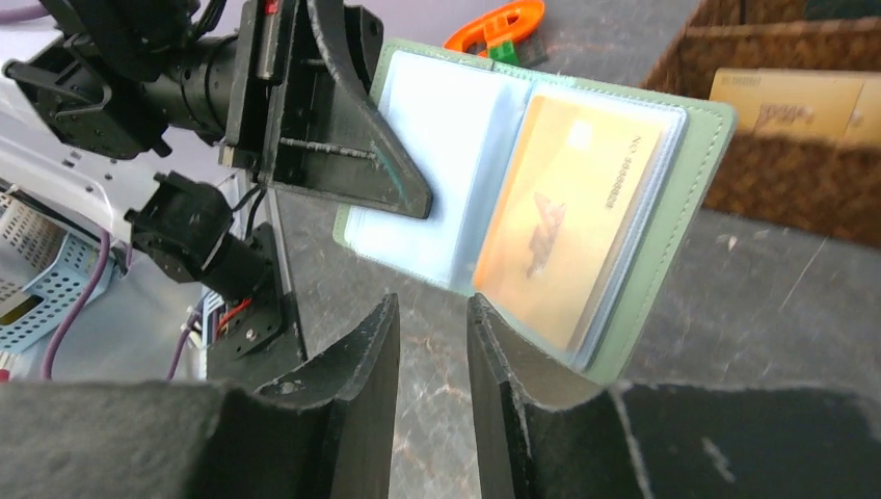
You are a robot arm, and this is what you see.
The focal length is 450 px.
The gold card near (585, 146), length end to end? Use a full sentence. The maximum extent of the gold card near (585, 146) is roughly 83 mm.
